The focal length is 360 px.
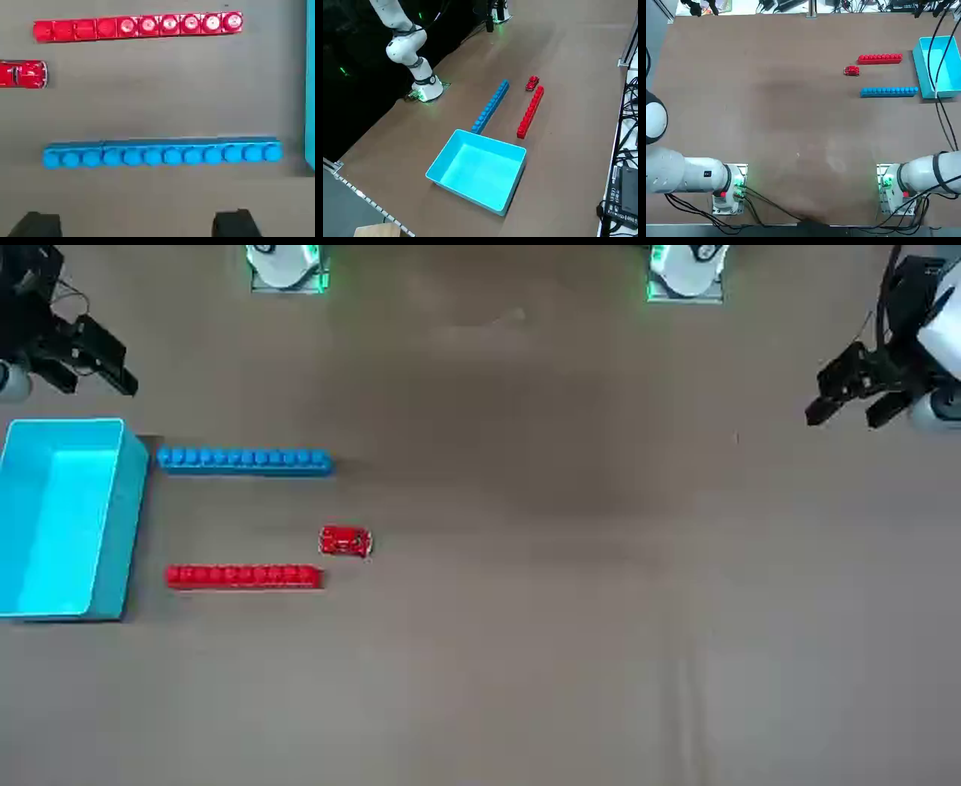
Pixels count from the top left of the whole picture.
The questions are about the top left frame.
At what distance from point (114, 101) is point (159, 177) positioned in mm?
151

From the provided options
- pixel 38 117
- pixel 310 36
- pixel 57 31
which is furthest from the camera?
pixel 38 117

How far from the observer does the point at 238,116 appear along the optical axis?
1.954 feet

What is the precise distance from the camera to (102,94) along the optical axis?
1.930 ft

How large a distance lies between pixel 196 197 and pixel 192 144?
11.1 centimetres

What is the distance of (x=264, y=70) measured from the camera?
22.83 inches

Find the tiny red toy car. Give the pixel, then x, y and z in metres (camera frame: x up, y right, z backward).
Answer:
(12, 75), at (0.067, -0.224, -0.550)

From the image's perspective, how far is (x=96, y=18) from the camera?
0.52 metres

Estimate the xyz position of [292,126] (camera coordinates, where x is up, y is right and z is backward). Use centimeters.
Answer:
(-1.4, 22.8, -59.9)

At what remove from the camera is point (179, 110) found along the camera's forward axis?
23.36 inches

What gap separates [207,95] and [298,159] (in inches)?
7.70

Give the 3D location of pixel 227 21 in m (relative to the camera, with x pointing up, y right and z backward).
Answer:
(0.142, 0.103, -0.516)

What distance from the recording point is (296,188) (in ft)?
2.04

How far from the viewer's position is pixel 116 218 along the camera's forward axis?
63.3 centimetres

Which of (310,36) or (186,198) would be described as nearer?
(310,36)

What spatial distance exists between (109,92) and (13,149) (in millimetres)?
191

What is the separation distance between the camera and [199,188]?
62.2 cm

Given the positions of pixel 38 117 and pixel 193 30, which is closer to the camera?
pixel 193 30
